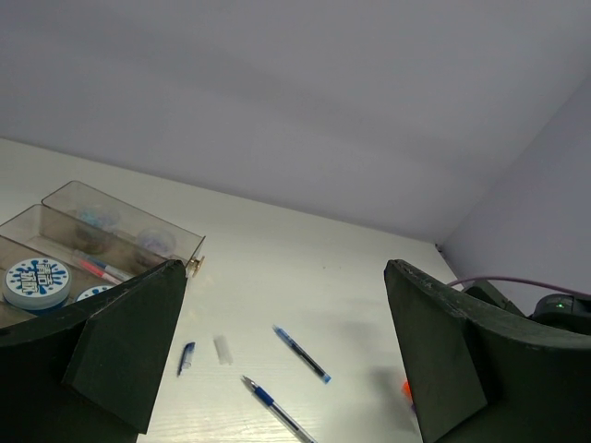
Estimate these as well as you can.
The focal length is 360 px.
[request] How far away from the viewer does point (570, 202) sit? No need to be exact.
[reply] It's 84 cm away.
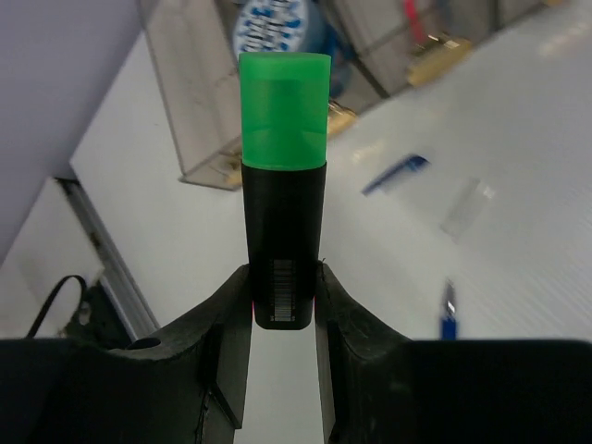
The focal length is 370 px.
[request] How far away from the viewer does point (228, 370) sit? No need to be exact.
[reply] It's 8 cm away.
